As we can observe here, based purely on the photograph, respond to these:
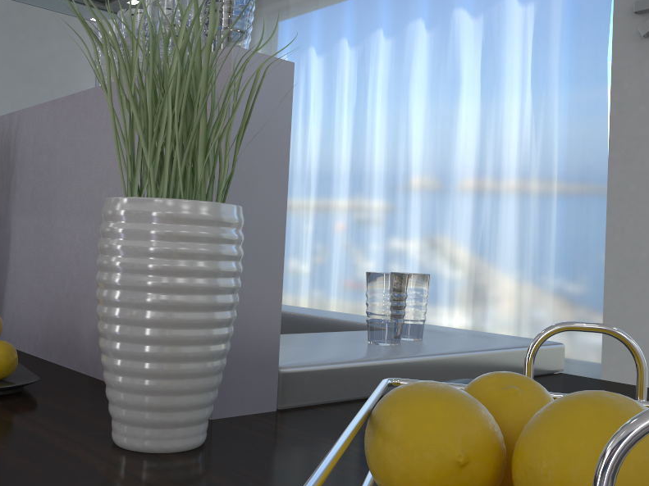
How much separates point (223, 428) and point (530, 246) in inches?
129

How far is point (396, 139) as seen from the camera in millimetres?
4573

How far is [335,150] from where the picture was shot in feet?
16.4

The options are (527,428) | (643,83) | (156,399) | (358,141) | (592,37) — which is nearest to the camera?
(527,428)

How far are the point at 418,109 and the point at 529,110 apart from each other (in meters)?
0.77

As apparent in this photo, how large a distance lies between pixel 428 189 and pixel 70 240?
3.35m

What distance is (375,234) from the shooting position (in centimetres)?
466

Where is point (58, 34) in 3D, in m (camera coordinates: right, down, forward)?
(-1.88, -1.47, 5.03)

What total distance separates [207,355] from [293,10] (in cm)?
494

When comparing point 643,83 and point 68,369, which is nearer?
point 68,369

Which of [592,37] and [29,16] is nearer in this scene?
[592,37]

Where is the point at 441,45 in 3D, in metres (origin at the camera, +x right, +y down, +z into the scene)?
(0.70, -1.18, 4.34)

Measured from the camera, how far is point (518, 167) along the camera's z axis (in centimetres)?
389

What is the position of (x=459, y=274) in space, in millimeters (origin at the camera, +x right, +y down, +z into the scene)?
(766, 177, 4200)

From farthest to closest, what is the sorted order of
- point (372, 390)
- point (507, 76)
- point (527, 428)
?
point (507, 76) > point (372, 390) > point (527, 428)

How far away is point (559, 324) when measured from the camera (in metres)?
0.35

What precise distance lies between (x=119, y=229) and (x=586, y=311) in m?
3.30

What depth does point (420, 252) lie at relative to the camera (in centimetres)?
433

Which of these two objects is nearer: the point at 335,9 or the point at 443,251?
the point at 443,251

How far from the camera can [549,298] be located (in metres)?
3.83

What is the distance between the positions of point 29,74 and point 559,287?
369 cm

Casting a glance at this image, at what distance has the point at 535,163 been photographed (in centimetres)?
386

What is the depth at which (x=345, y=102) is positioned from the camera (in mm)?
4956
